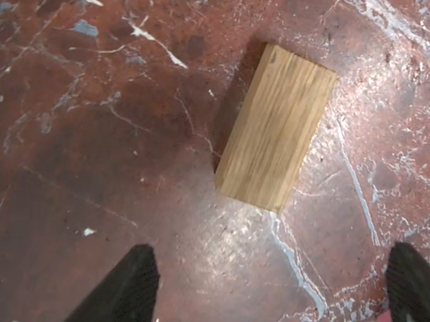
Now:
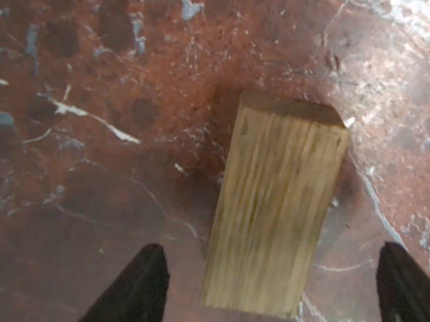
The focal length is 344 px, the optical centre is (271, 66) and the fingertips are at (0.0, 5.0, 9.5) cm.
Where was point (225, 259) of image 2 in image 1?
[242, 155]
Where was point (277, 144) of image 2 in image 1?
[292, 73]
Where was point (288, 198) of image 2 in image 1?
[292, 114]
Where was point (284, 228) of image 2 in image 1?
[286, 137]
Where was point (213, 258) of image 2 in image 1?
[232, 155]
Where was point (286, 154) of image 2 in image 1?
[296, 82]
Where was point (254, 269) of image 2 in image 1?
[261, 166]
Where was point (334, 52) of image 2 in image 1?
[328, 29]
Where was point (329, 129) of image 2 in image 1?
[325, 70]
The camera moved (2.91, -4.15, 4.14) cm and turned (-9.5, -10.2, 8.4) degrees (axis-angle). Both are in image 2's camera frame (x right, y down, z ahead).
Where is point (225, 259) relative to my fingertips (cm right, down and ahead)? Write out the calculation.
Match in image 1: (242, 155)
Lens distortion: small
With the camera's turn undone = (242, 155) rotated by (9.5, 10.2, -8.4) degrees = (312, 95)
Parallax in y = 95 - 259 = -164 px
Pixels from centre = 95 - 66 = 29 px
Depth = (focal length * move down - pixels from centre * move ahead) / parallax = (344 * (-4.15) - 29 * 4.14) / (-164) = (-1427.6 - 120.06) / (-164) = -1547.66 / (-164) = 9.4 cm
Right of the camera: about -1.3 cm
Down from the camera: about 5.0 cm
From the fingertips = (right, down, depth) - fingertips = (-1.3, 5.0, 9.4) - (0.0, 5.0, 9.5) = (-1.3, 0.0, -0.1) cm
Would the fingertips close on that exact spot? yes
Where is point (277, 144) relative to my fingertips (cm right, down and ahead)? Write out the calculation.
Match in image 1: (292, 73)
Lens distortion: small
With the camera's turn undone = (292, 73) rotated by (9.5, 10.2, -8.4) degrees = (352, 7)
Parallax in y = 7 - 144 = -137 px
Pixels from centre = 7 - 66 = -59 px
Depth = (focal length * move down - pixels from centre * move ahead) / parallax = (344 * (-4.15) - (-59) * 4.14) / (-137) = (-1427.6 - (-244.26)) / (-137) = -1183.34 / (-137) = 8.6 cm
Right of the camera: about 0.2 cm
Down from the camera: about 1.8 cm
From the fingertips = (right, down, depth) - fingertips = (0.2, 1.8, 8.6) - (0.0, 5.0, 9.5) = (0.2, -3.2, -0.9) cm
Would the fingertips close on that exact spot? no
